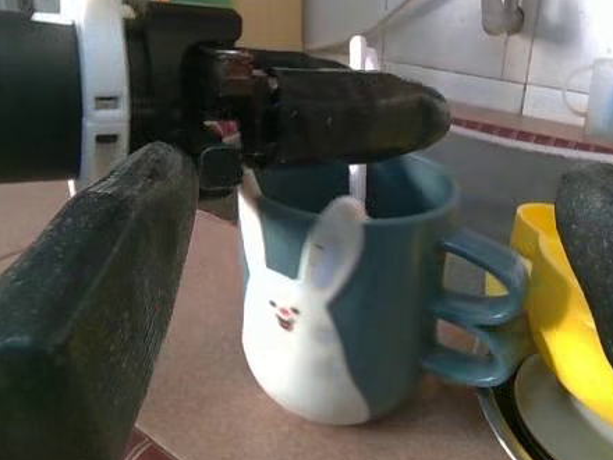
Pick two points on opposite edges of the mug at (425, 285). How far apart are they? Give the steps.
True size ≈ 10.1 cm
Endpoints: (244, 304), (527, 275)
Apparent size = √((527 − 244)² + (304 − 275)²) = 284 px
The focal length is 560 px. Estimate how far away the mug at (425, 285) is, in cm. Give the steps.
Distance = focal length × true size ÷ apparent size = 560 × 10.1 ÷ 284 = 19.9 cm
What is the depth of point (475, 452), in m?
0.211
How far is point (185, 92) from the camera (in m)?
0.153
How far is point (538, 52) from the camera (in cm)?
63.5
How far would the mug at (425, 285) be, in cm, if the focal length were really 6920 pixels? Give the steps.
Distance = focal length × true size ÷ apparent size = 6920 × 10.1 ÷ 284 = 246.1 cm
